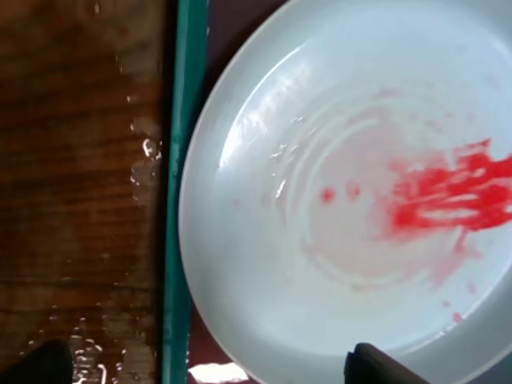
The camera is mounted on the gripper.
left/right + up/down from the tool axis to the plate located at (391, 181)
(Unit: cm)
Right 8.0 cm; up 1.2 cm.
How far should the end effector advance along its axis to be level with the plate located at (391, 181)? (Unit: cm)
Approx. 9.2 cm.
